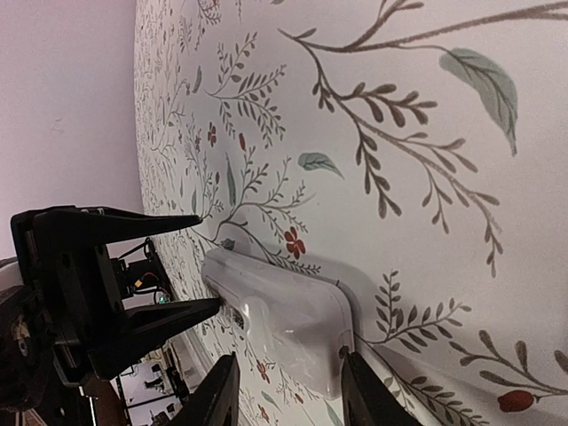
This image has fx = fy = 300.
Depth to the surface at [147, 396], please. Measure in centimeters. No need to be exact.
The surface at [147, 396] sits about 330 centimeters away.

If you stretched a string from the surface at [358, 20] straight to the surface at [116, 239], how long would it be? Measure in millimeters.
That's roughly 140 millimeters.

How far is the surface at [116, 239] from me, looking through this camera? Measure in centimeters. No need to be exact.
14 centimeters, roughly.

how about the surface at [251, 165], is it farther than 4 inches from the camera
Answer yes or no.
yes

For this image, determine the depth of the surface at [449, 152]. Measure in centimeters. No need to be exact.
Close to 6 centimeters.

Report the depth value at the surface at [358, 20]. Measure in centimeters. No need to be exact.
The depth is 8 centimeters.

